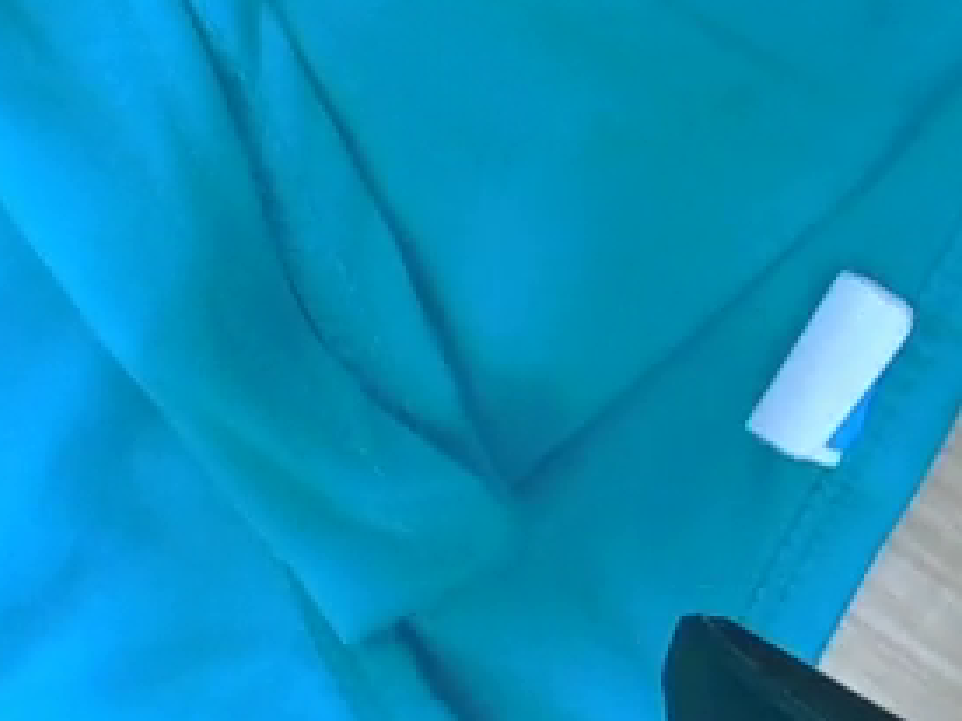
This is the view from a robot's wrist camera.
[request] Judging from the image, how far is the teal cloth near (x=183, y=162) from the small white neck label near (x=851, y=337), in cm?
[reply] They're about 9.8 cm apart.
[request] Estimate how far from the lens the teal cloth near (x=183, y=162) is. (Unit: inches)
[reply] Its depth is about 7.7 in.
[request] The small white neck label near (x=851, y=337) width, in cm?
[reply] 1.2 cm wide.
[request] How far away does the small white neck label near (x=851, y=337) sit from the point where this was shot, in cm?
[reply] Approximately 19.2 cm.
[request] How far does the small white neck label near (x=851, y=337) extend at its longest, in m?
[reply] Roughly 0.027 m.
